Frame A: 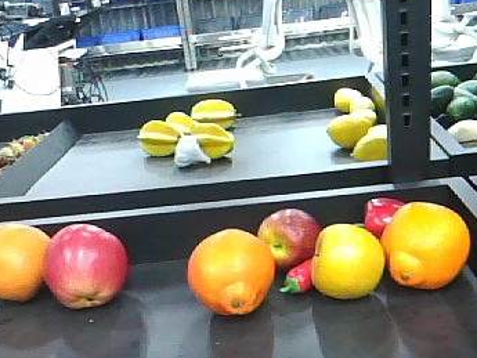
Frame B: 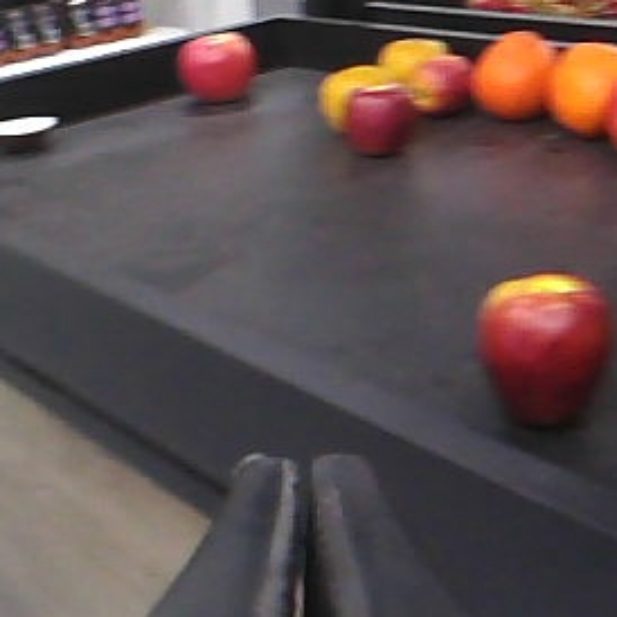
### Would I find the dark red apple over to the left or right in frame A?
Left

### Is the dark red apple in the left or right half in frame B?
Left

